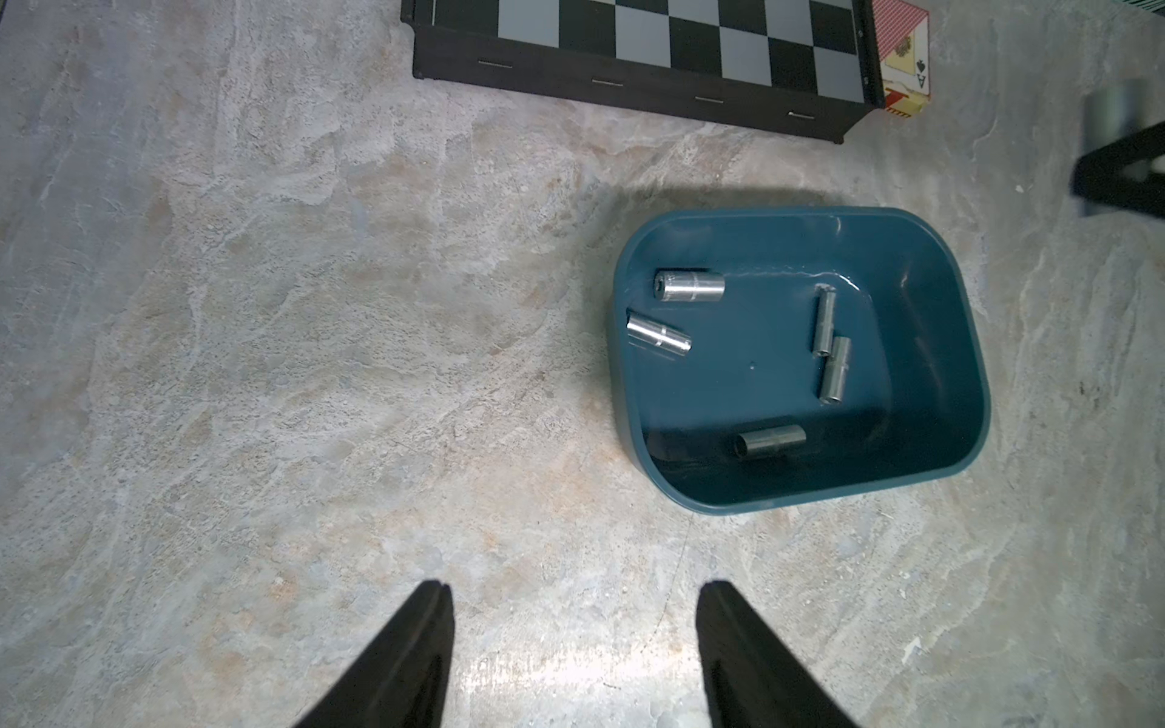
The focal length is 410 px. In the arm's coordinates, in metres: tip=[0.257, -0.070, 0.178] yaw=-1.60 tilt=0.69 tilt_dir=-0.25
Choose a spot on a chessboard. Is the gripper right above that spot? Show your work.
Chessboard: pixel (630, 37)
Going straight down, the gripper lands at: (529, 509)
Gap right in the image ≈ 0.062 m
Gap up in the image ≈ 0.299 m
Image right, in the arm's axes = (cos(yaw), sin(yaw)) = (cos(-1.60), sin(-1.60)) = (-0.029, -1.000)
Image up, in the arm's axes = (-sin(yaw), cos(yaw)) = (1.000, -0.029)
Move = gap right * image right + gap up * image up = 0.062 * (-0.029, -1.000) + 0.299 * (1.000, -0.029) = (0.297, -0.071) m
Target = tip + move = (0.257, -0.070) + (0.297, -0.071) = (0.554, -0.141) m
Length of the move = sqrt(0.297^2 + (-0.071)^2) = 0.305 m
Lined up (within 0.02 m)? 0.305 >= 0.02, so no
